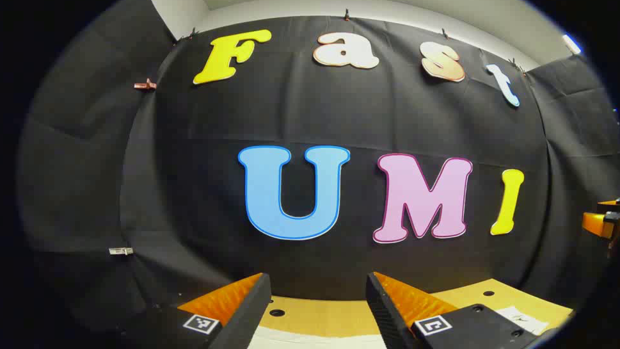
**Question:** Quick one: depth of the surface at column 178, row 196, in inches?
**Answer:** Maybe 26.6 in.

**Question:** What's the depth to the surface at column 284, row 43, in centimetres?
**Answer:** It's 74.4 cm away.

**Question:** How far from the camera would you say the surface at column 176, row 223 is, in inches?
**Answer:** I'd estimate 26.2 in.

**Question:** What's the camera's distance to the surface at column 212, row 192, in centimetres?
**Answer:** Looks like 67.5 cm.

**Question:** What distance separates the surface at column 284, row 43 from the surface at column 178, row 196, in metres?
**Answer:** I'd say 0.858 m.

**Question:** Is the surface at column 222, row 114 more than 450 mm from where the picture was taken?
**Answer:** Yes

